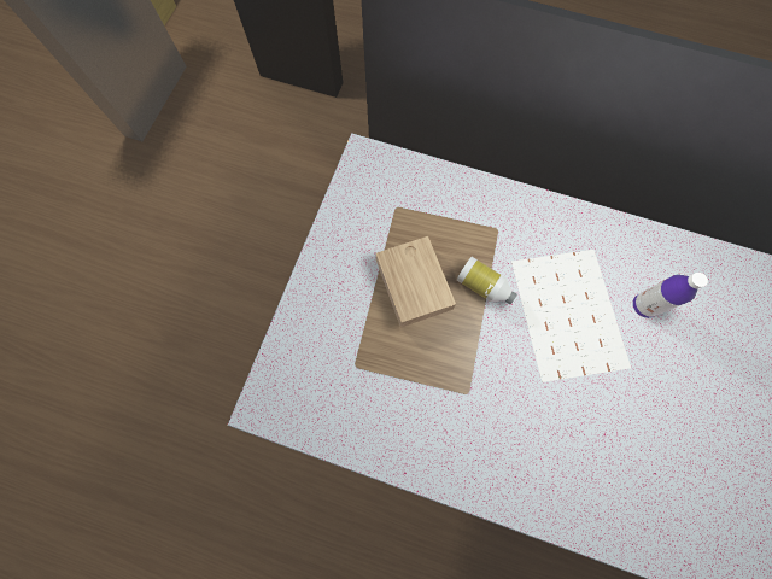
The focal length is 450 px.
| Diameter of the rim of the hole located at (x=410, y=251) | 2.7 cm |
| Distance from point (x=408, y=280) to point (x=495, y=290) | 19.8 cm |
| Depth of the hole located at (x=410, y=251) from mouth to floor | 0.6 cm |
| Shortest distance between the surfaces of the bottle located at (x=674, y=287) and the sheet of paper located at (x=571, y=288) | 5.0 cm |
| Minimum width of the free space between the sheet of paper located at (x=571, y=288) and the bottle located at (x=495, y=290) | 3.3 cm |
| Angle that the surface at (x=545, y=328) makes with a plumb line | 90° |
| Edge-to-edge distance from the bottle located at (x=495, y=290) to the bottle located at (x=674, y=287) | 28.6 cm |
